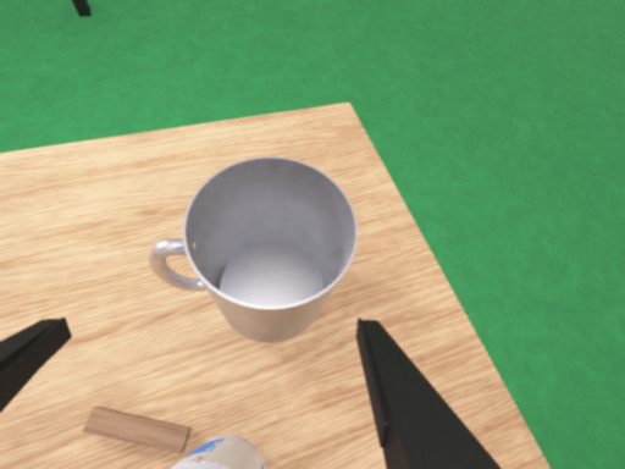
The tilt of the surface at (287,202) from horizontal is 89 degrees.
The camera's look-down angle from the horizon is 62 degrees.
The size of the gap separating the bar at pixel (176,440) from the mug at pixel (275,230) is 7 centimeters.
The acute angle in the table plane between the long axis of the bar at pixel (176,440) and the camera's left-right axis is 12 degrees.
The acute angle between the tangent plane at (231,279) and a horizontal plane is 0 degrees.
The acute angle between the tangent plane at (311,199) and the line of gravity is 0 degrees.
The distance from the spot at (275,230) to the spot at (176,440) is 17 centimeters.
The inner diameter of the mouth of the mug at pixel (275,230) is 9 centimeters.
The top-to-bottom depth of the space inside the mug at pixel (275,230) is 11 centimeters.
